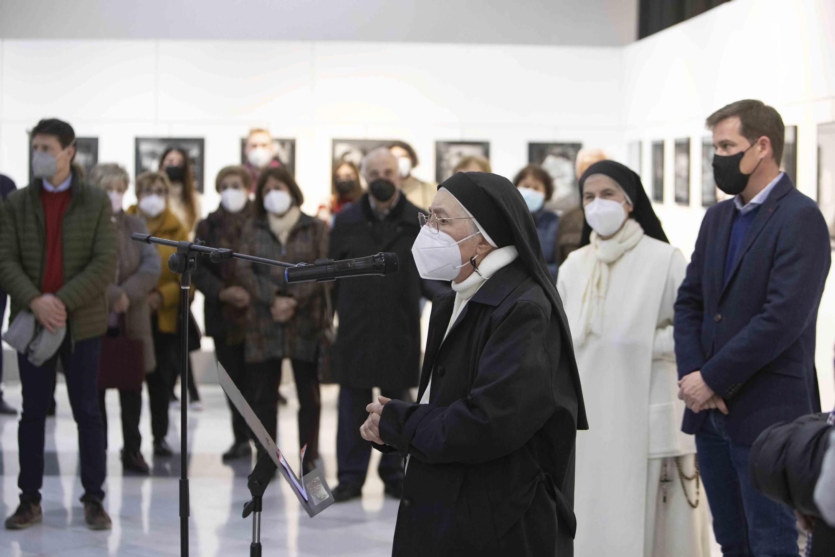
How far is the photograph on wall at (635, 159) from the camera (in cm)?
1053.9
